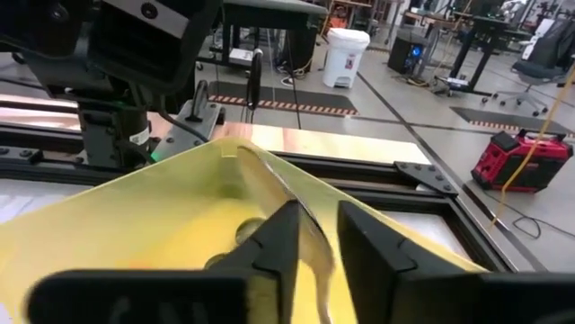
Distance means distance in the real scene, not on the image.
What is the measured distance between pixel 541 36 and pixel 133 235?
16.966 ft

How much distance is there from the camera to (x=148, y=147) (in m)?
0.300

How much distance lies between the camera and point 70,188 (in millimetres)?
270

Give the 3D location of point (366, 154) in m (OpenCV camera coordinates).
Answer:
(0.107, -0.013, 0.412)

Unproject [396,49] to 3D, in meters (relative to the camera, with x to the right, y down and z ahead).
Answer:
(1.609, -1.741, 4.363)

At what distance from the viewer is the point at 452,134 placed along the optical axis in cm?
275.0

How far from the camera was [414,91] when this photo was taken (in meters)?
3.732

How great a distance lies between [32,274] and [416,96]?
3.908 meters

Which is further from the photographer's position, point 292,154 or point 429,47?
point 429,47

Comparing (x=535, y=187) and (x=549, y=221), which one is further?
(x=535, y=187)

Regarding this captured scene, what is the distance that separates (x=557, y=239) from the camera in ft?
5.494

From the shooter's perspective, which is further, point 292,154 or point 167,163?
point 292,154

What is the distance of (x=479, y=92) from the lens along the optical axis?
3.906 meters

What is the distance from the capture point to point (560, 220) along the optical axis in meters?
1.840

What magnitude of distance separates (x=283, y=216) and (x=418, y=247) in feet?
0.124

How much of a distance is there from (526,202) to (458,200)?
2.177 m

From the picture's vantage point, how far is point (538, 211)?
188.2 cm

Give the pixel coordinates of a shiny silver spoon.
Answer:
(270, 193)
